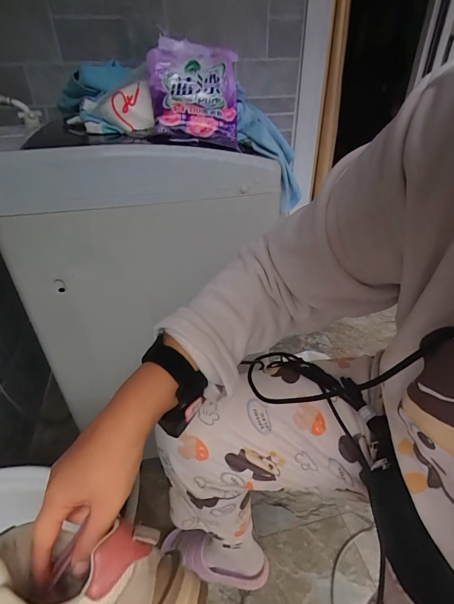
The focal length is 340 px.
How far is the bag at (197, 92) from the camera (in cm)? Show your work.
Edge pixels: (160, 35), (236, 149)
Actual size ~ 23.7 cm
Size in the image = sqrt((236 - 160)**2 + (149 - 35)**2) = 137 px
Distance = focal length * actual size / size in the image = 340 * 23.7 / 137 = 58.8 cm
